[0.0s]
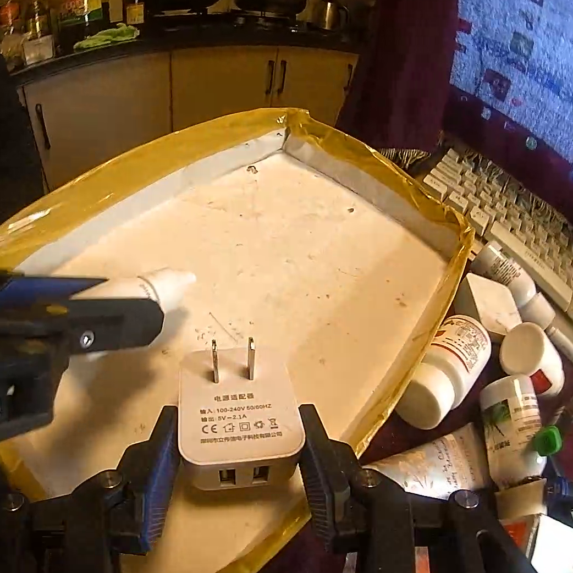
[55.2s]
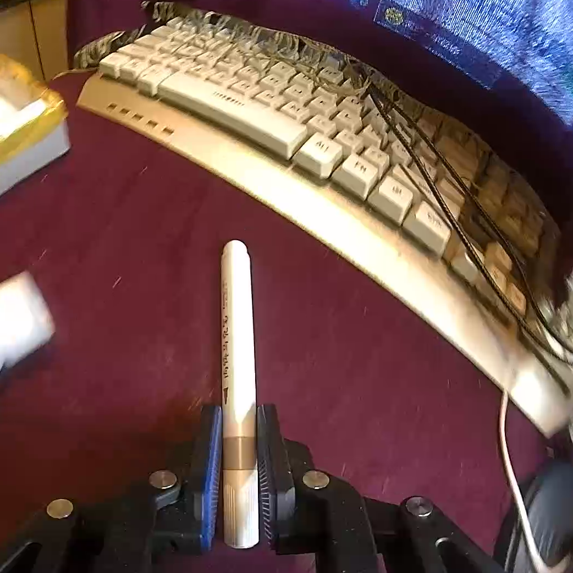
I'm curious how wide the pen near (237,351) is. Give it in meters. 0.012 metres
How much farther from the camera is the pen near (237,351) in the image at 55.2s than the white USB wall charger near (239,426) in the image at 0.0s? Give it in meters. 0.026 metres
